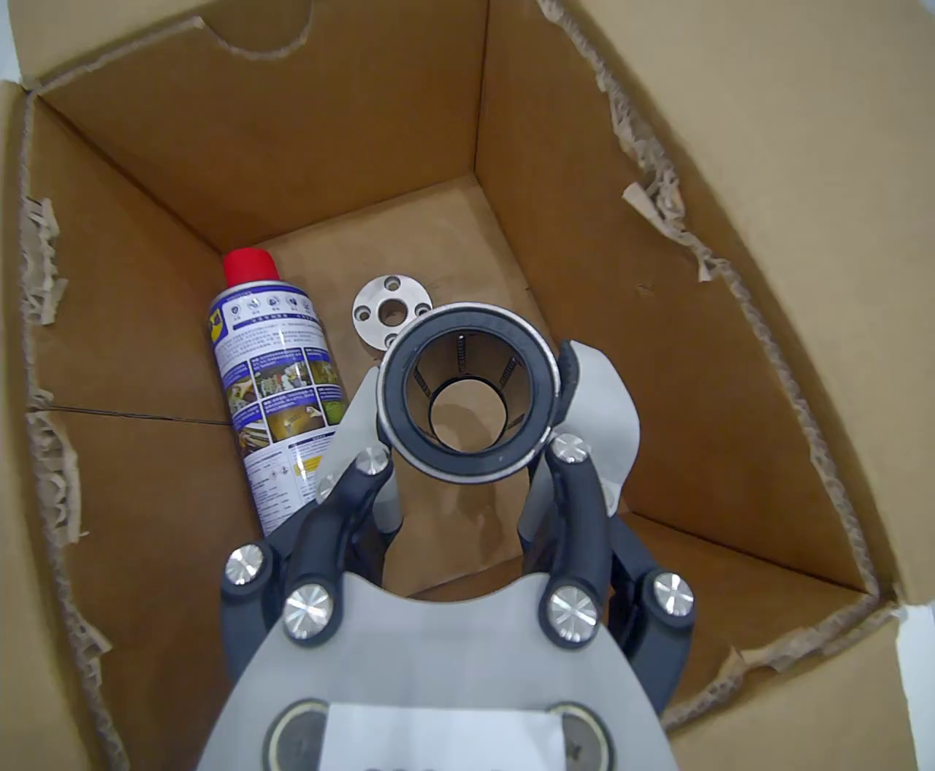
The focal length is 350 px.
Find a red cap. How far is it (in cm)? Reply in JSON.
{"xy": [251, 263], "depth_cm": 21.2}
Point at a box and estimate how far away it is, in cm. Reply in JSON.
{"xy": [475, 148], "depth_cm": 25.4}
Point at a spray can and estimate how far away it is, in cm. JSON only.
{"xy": [287, 405], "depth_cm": 18.4}
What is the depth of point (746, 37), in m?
0.106
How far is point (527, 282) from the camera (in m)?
0.264
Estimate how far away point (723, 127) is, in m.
0.105
